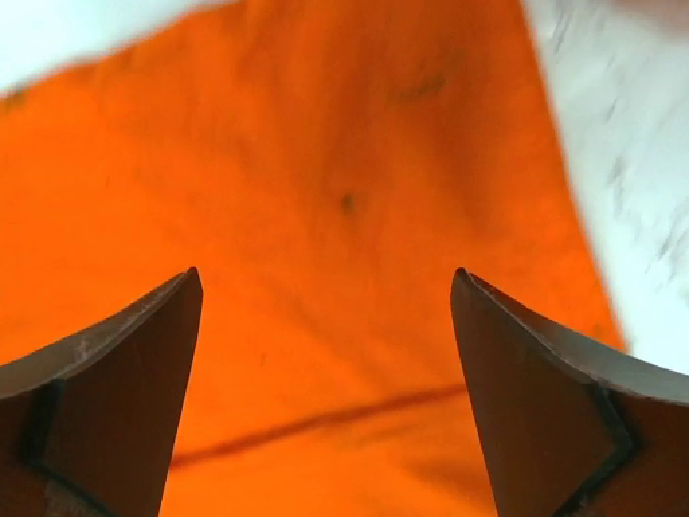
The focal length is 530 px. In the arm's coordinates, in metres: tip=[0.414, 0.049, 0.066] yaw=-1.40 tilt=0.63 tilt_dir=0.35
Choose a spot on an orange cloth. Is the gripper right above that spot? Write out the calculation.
Orange cloth: at (331, 138)
Where the gripper would land: (343, 235)
Error right in the picture: about -0.004 m
Error up in the picture: about 0.036 m
Picture right, in the arm's axes = (cos(yaw), sin(yaw)) = (cos(-1.40), sin(-1.40)) = (0.170, -0.985)
Picture up, in the arm's axes = (-sin(yaw), cos(yaw)) = (0.985, 0.170)
Move = error right * picture right + error up * picture up = -0.004 * (0.170, -0.985) + 0.036 * (0.985, 0.170) = (0.035, 0.010) m
New position = tip + move = (0.414, 0.049) + (0.035, 0.010) = (0.449, 0.059) m
Distance to move = sqrt(0.035^2 + 0.010^2) = 0.036 m
Lined up (within 0.02 m)? 0.036 >= 0.02, so no
